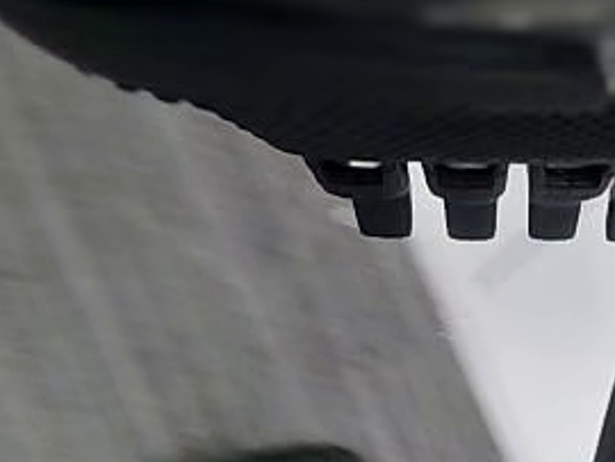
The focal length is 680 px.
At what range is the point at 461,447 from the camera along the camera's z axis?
596 mm

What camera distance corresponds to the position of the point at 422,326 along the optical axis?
0.63 meters

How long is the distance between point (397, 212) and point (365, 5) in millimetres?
130

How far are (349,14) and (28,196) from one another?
64.7cm

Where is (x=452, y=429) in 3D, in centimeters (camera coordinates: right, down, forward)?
(12.7, 18.1, 60.2)

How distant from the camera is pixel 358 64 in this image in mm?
59

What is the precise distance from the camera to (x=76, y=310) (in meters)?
0.63

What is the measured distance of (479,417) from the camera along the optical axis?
0.60m

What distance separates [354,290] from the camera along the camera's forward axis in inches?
25.40

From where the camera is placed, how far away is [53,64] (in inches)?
27.54

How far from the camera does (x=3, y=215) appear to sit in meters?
0.66

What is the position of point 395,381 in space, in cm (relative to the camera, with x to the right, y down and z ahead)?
(7.6, 13.7, 61.8)

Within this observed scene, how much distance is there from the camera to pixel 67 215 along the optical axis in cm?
65.7

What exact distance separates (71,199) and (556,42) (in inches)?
25.40

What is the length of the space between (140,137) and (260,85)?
0.63m

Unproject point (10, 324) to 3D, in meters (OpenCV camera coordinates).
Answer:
(-0.230, 0.080, 0.624)
